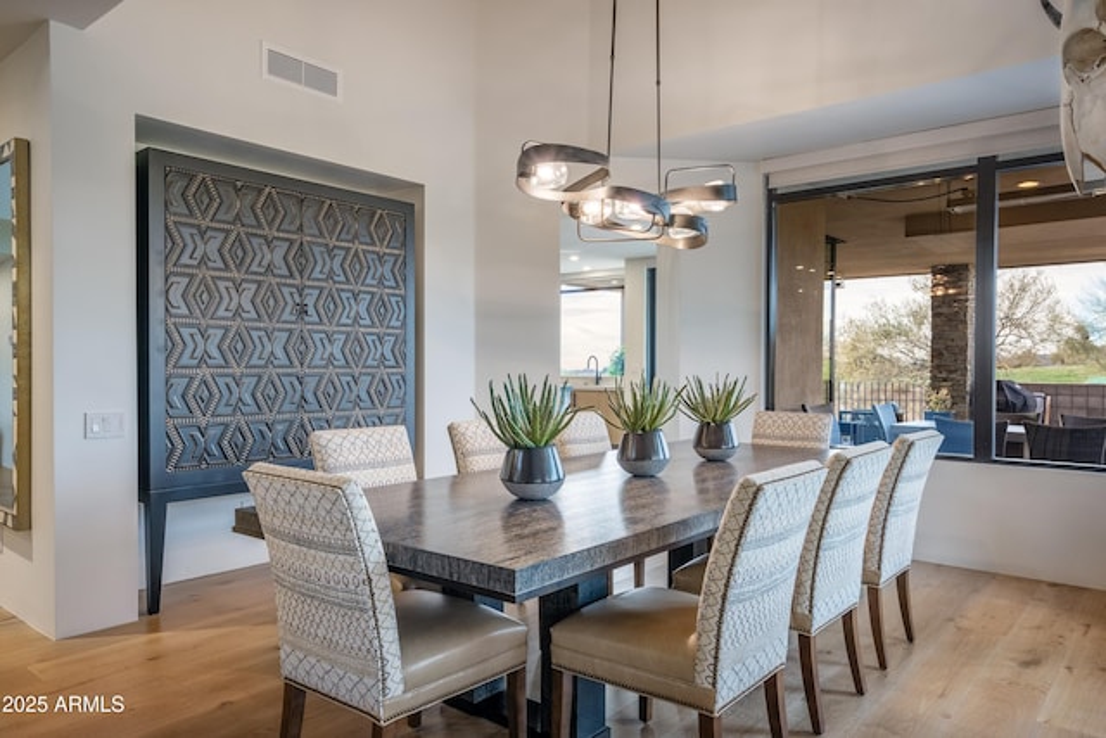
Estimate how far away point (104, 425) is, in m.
3.512
